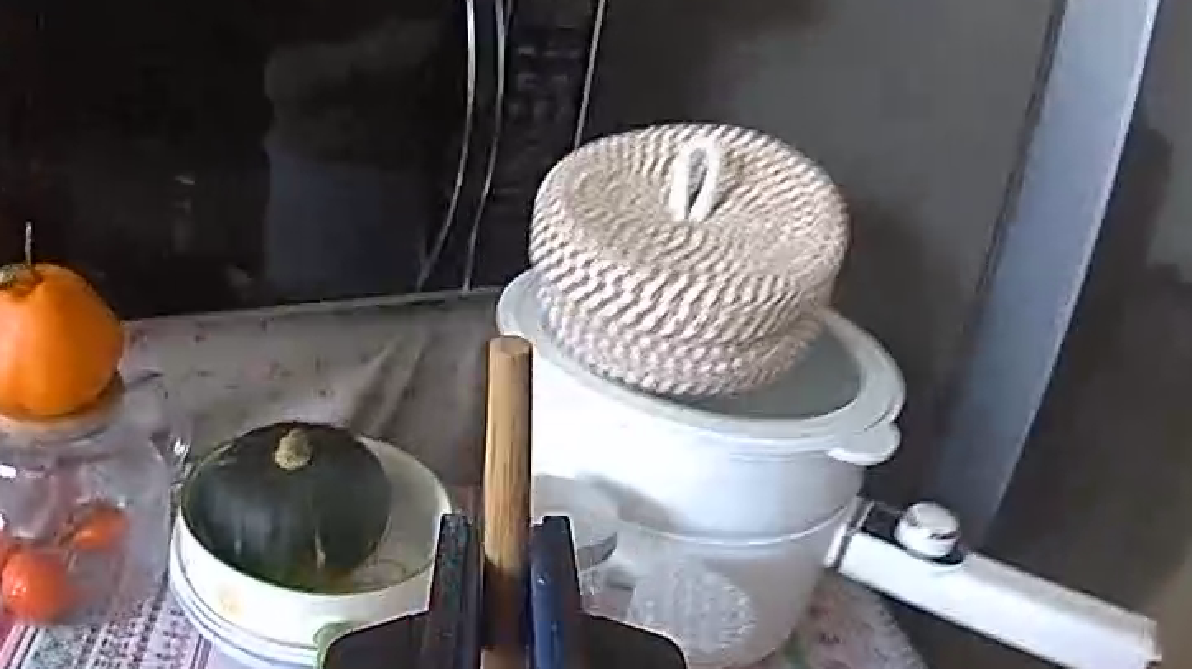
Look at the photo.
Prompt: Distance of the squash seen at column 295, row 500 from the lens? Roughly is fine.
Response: approx. 20 in

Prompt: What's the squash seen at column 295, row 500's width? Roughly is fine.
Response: approx. 4 in

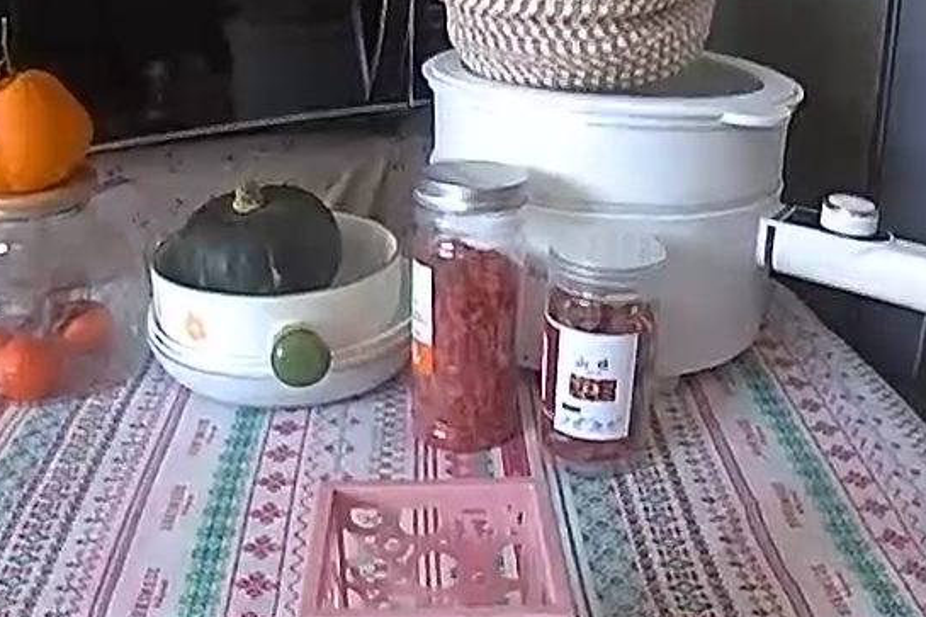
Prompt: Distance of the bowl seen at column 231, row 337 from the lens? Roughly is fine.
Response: approx. 22 in

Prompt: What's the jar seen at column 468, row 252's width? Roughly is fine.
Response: approx. 2 in

